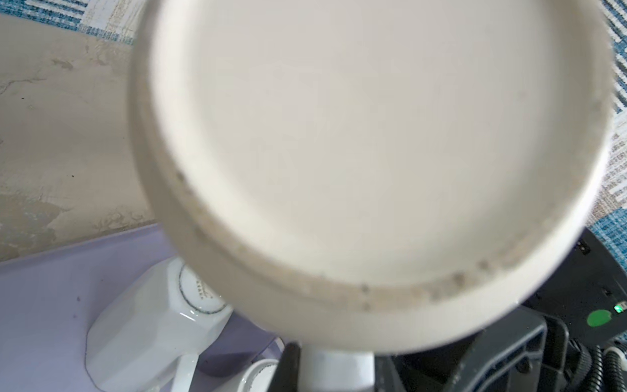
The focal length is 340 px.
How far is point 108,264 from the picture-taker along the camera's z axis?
0.358 meters

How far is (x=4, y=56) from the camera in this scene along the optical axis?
1.334 ft

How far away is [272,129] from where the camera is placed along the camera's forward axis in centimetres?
5.1

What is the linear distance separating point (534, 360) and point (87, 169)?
0.445m

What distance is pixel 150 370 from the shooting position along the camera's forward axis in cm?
28.1

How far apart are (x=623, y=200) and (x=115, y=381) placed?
2.384ft

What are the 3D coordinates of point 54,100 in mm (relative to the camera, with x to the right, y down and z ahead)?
(-305, -108, 422)

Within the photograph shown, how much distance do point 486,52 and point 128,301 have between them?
301 mm

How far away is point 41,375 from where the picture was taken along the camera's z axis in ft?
0.923

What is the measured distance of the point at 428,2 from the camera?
5.0cm

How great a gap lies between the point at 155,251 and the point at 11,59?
26.8 cm

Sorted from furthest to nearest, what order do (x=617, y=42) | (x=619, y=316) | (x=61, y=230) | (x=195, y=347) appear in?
(x=617, y=42) > (x=61, y=230) > (x=195, y=347) > (x=619, y=316)

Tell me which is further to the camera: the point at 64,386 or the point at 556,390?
the point at 64,386

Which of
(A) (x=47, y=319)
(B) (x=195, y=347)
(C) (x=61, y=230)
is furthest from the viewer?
(C) (x=61, y=230)

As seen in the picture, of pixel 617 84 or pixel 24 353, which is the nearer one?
pixel 24 353

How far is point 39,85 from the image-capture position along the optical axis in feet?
1.373

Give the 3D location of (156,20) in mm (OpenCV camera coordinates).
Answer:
(-24, -26, 53)

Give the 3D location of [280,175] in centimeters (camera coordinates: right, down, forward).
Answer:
(-0.5, -0.3, 5.0)

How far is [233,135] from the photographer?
0.051 meters

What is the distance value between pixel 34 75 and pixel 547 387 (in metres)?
0.560

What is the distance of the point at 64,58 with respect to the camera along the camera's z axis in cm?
46.7

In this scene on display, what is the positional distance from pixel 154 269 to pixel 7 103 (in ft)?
0.872
